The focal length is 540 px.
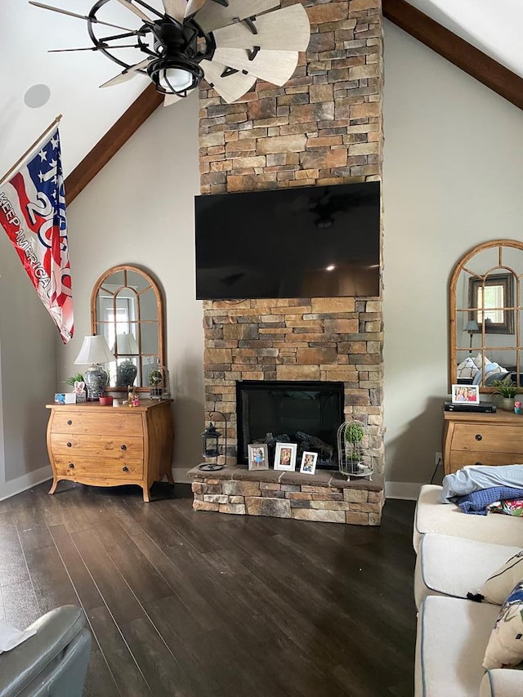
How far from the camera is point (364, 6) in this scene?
3.91 metres

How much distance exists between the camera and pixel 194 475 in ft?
13.9

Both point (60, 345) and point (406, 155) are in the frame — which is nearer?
point (406, 155)

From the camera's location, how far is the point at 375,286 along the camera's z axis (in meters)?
3.96

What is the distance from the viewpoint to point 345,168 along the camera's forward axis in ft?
13.2

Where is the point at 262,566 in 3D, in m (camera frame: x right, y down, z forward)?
(0.01, 1.31, 3.24)

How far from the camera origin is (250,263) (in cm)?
423

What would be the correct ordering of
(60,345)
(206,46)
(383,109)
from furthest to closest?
(60,345) → (383,109) → (206,46)

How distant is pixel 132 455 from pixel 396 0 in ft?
13.6

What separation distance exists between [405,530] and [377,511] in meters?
0.23

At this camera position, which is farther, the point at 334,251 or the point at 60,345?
the point at 60,345

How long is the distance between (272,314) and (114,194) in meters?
2.16

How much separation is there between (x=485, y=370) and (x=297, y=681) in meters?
2.90

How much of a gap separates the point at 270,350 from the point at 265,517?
1.27 metres

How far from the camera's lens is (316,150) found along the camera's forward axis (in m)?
4.08

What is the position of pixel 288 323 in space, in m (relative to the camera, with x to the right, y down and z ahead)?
(0.21, -0.20, 4.22)

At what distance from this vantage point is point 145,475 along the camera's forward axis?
4465 millimetres

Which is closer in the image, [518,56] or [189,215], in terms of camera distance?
[518,56]

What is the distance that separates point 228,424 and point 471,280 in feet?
7.42

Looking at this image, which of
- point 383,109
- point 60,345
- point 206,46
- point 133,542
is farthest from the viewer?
point 60,345

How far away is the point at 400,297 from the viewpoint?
14.6 ft

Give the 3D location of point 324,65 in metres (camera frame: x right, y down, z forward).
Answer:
(0.47, -2.11, 4.03)

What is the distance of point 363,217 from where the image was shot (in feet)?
13.0
